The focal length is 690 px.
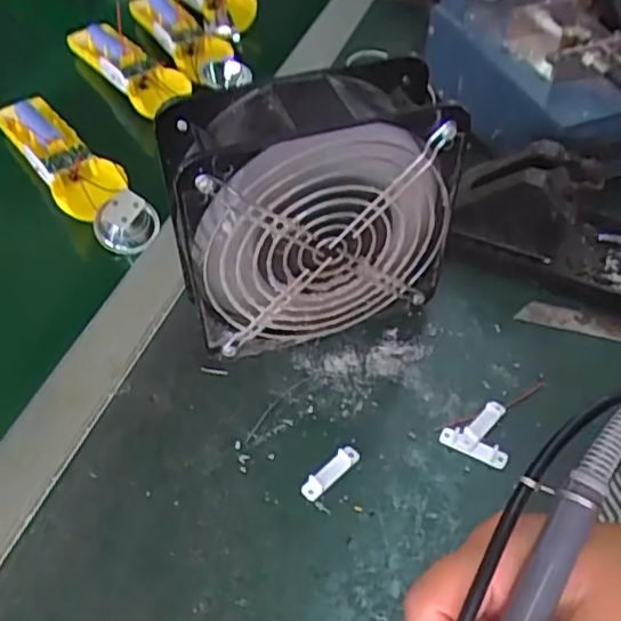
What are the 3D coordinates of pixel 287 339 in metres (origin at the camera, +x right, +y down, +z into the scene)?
(-0.014, 0.018, 0.415)

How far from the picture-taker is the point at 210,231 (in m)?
0.33

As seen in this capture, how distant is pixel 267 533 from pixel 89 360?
15.4 centimetres

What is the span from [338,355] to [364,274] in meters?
0.06

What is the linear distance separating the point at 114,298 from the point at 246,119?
164 mm

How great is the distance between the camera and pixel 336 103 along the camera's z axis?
1.083 feet

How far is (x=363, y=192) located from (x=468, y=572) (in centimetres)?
19.1

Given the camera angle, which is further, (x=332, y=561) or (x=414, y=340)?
(x=414, y=340)

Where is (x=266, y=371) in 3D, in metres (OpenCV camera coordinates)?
(-0.026, 0.037, 0.410)

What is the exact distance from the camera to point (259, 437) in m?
0.38

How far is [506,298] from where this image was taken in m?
0.45

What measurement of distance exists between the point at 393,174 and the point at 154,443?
194 mm

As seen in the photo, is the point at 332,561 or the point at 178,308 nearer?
the point at 332,561

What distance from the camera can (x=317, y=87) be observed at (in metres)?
0.34

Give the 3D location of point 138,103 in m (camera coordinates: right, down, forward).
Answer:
(-0.146, -0.176, 0.585)

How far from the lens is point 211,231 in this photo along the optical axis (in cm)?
33.5

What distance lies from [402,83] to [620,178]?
24.4cm

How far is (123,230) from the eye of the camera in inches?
18.52

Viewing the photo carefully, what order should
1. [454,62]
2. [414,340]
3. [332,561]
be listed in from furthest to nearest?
[454,62] → [414,340] → [332,561]

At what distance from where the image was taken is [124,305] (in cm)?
43.9

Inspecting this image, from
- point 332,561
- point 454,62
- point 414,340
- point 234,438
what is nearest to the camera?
point 332,561

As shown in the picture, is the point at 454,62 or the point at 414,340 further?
the point at 454,62

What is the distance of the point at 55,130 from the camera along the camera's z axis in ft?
1.76
